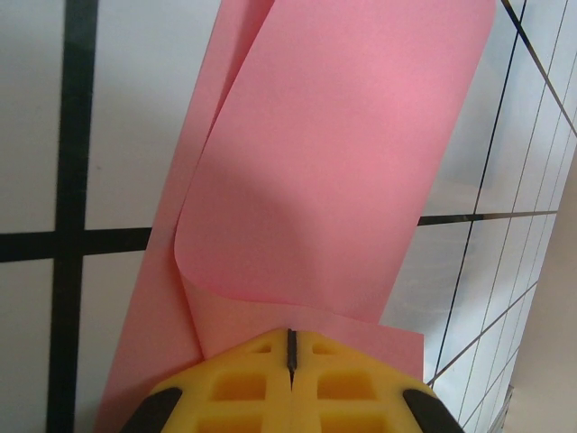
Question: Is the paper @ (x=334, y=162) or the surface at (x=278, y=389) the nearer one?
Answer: The surface at (x=278, y=389).

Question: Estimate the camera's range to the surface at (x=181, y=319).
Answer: Approx. 2.8 in.

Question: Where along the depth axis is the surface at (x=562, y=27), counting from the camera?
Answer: Approx. 10.0 in.

